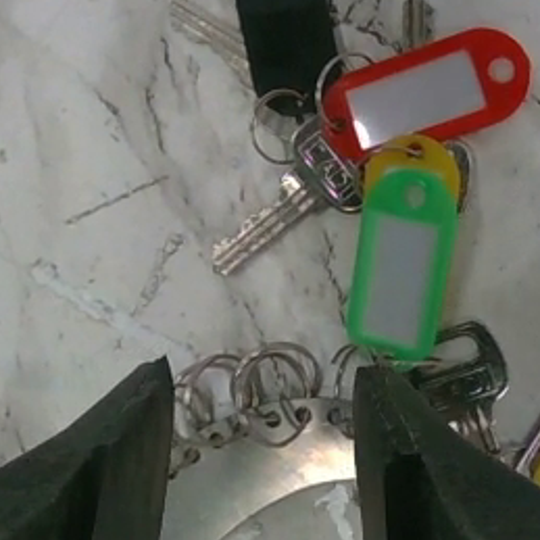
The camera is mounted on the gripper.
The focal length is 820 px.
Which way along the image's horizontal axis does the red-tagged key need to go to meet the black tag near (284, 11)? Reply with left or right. left
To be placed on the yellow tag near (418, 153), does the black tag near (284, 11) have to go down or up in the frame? down
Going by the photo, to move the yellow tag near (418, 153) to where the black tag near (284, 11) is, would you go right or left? left
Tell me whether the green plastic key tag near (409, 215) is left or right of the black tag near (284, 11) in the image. right
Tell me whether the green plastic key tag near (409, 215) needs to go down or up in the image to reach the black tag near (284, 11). up
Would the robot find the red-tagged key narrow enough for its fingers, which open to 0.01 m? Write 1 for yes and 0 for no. 0
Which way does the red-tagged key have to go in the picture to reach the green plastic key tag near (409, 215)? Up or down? down
